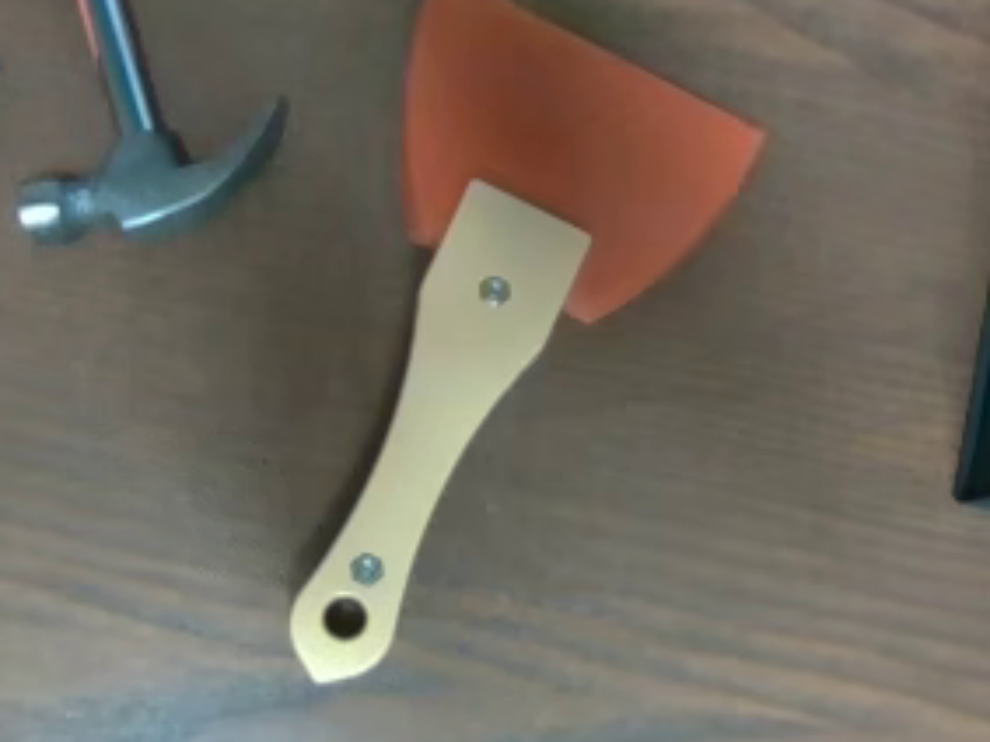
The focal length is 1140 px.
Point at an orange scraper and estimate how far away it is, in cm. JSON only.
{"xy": [578, 162], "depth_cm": 29.3}
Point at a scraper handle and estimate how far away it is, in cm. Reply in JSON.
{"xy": [508, 257], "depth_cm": 28.1}
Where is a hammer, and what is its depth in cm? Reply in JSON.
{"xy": [152, 194], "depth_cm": 27.3}
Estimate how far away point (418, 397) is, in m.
0.277
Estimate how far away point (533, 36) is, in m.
0.295
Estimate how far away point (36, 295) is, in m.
0.279
